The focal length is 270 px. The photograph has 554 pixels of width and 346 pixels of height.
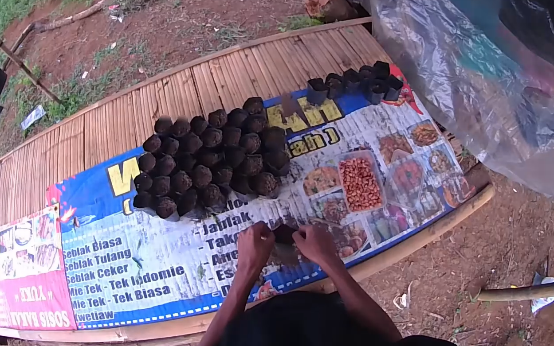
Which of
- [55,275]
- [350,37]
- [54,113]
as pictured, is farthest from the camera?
[54,113]

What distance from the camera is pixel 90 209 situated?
0.761 meters

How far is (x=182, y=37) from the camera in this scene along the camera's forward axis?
2.347 meters

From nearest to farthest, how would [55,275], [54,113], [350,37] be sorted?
1. [55,275]
2. [350,37]
3. [54,113]

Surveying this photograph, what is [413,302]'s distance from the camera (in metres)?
1.315

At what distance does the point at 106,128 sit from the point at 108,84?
5.952 ft

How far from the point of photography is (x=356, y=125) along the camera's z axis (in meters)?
0.823

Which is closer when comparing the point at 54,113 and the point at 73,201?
the point at 73,201

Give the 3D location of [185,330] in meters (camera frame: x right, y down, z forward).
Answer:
(-0.244, 0.447, 0.639)

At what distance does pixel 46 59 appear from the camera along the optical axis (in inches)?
106.13

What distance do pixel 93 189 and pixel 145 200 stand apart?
283 millimetres

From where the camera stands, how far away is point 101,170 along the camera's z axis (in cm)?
80.1

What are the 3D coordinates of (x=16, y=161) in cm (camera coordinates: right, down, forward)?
(-124.5, -1.9, 85.4)

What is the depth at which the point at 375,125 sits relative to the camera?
0.823m

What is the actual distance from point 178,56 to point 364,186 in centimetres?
221.7

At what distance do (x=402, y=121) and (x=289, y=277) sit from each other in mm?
606

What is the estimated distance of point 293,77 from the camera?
0.895 m

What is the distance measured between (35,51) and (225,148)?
16.157 feet

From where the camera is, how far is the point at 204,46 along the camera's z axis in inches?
87.61

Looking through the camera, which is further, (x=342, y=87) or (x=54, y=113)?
(x=54, y=113)

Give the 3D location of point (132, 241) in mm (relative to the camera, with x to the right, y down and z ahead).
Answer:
(-428, 215, 720)

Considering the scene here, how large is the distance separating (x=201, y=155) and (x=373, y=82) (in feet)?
1.908
